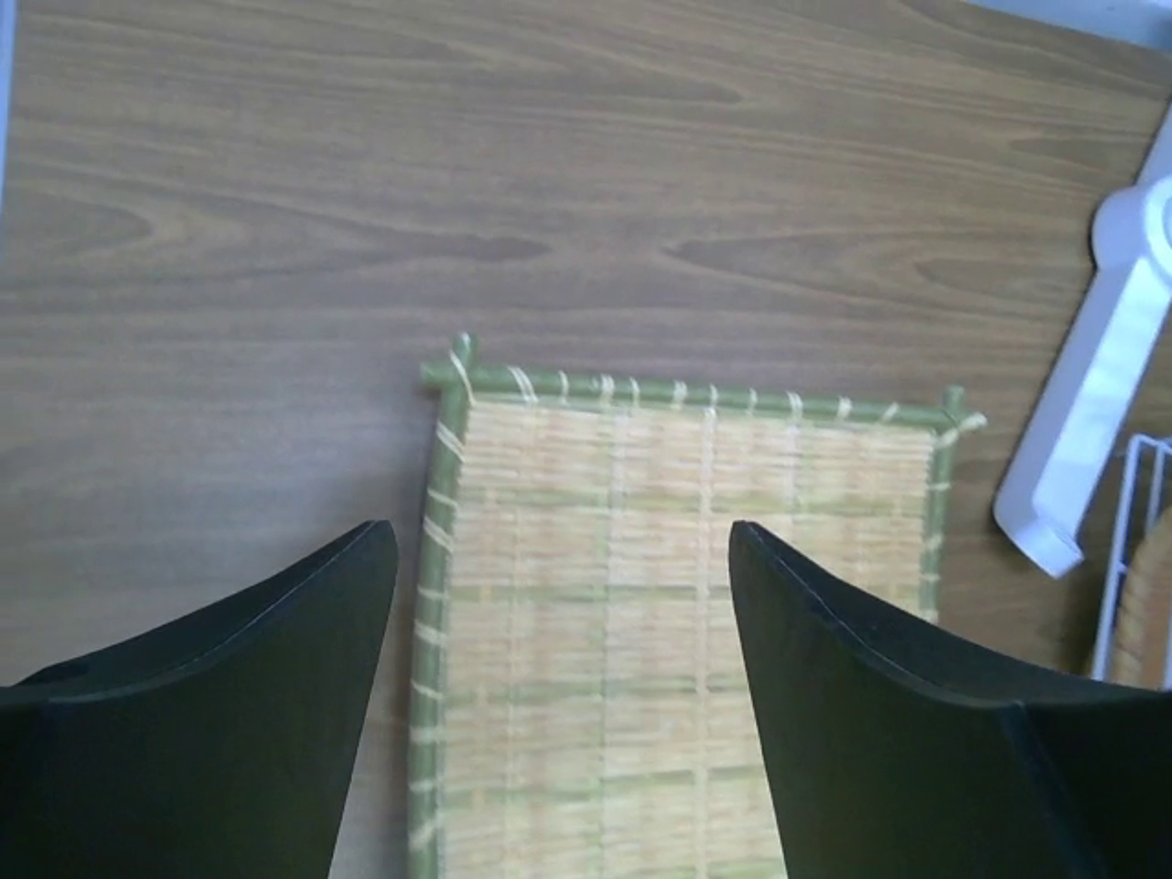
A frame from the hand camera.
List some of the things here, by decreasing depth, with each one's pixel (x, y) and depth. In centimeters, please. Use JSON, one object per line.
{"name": "white wire rack", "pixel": [1130, 497], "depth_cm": 32.0}
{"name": "white robot-arm-like bar", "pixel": [1046, 491], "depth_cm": 30.8}
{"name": "bamboo placemat", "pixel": [581, 707], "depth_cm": 26.2}

